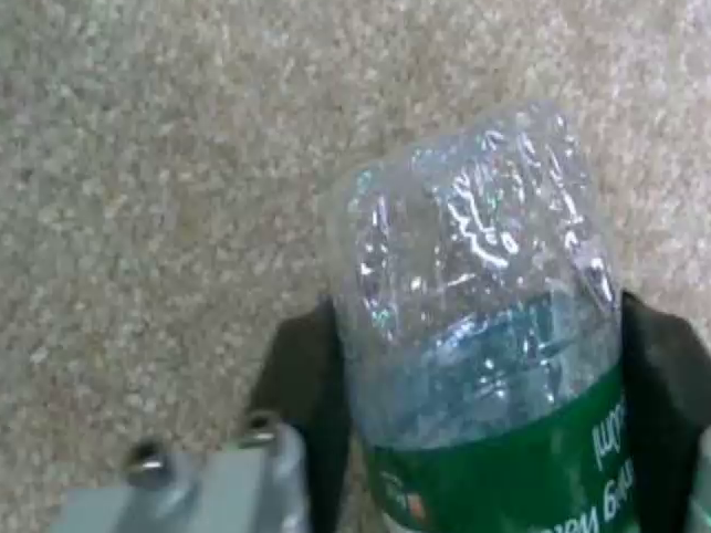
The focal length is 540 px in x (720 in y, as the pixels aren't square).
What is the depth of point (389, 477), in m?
0.11
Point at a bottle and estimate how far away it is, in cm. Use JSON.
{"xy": [493, 364], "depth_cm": 9.9}
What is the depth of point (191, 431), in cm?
12.0
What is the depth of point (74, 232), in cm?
11.5
